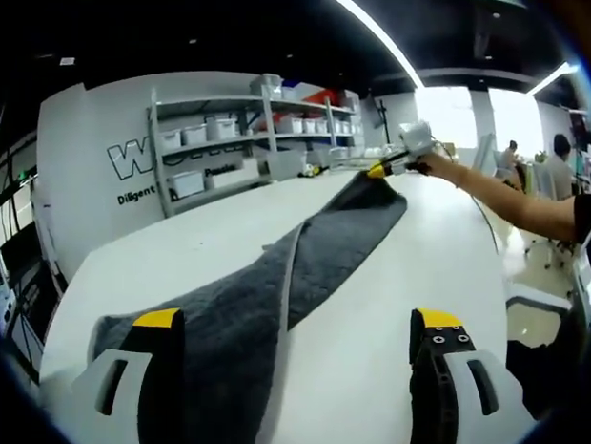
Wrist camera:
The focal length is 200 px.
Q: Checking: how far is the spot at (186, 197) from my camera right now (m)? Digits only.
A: 2.06
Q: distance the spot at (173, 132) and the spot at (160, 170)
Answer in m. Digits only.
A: 0.52
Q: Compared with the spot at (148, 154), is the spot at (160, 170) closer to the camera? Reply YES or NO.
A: YES
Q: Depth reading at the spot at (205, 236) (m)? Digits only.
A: 0.52
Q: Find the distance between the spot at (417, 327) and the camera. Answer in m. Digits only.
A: 0.08
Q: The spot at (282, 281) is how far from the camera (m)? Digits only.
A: 0.26
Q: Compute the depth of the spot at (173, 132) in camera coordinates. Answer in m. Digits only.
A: 1.80
